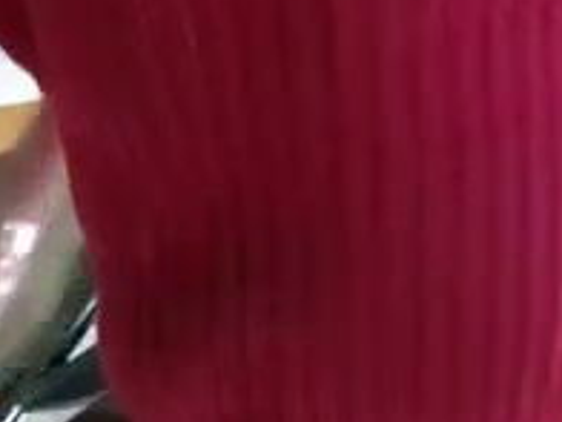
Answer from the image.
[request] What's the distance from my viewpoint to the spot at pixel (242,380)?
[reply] 71mm
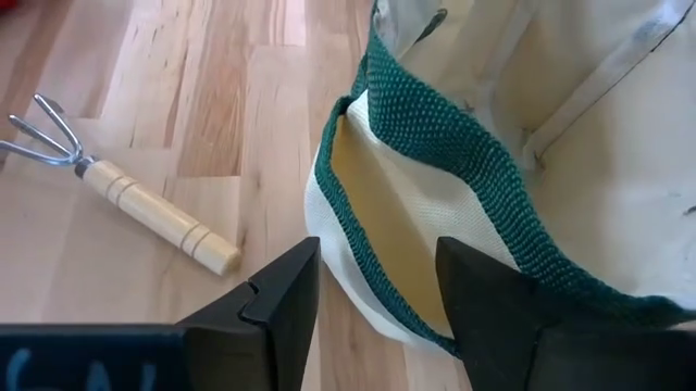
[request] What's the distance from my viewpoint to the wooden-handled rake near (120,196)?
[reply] 188mm
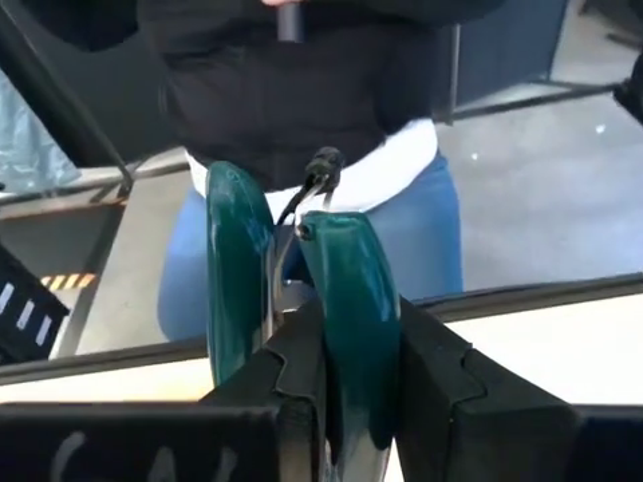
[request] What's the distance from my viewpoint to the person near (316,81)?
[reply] 530mm
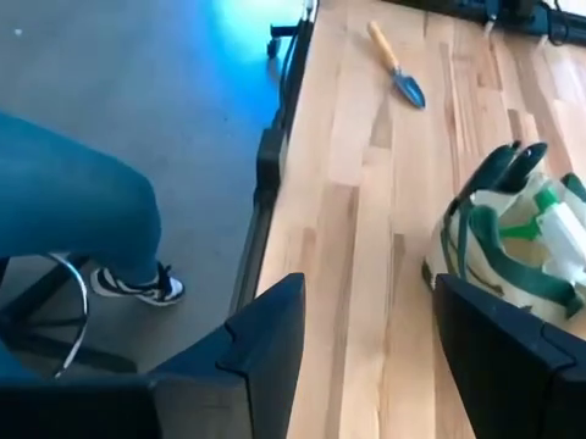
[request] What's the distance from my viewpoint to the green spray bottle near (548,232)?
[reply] 288mm
